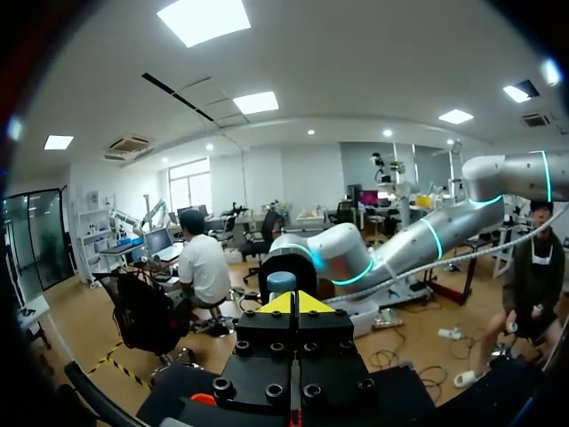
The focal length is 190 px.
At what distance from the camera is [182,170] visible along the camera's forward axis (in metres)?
4.941

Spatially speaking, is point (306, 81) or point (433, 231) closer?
point (433, 231)

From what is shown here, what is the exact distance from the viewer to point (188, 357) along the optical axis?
3.592 ft

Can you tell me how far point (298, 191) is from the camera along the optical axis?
4866 mm

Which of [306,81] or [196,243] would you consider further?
[306,81]

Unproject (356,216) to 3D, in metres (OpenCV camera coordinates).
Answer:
(1.564, -0.150, 4.553)

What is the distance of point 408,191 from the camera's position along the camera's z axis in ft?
5.208

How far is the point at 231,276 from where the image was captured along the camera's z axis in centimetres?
284.9

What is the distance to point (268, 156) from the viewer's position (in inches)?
185.92

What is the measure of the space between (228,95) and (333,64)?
1422 millimetres

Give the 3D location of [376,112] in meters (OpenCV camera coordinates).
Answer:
(1.544, -2.051, 2.838)

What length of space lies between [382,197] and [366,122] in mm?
2227

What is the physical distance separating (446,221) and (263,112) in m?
3.218

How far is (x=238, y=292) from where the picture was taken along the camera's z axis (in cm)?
232.5

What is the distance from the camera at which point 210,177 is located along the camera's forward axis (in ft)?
15.935

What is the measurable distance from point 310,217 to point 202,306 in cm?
244.8

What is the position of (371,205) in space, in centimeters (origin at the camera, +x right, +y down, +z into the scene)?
(202.2, -45.8, 462.5)

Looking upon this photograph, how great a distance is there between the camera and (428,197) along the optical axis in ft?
10.529

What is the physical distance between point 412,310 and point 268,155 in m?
4.586

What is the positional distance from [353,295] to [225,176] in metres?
5.118

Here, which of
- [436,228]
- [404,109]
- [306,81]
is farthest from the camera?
[404,109]

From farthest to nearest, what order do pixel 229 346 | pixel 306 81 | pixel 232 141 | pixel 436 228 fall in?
pixel 232 141, pixel 306 81, pixel 229 346, pixel 436 228
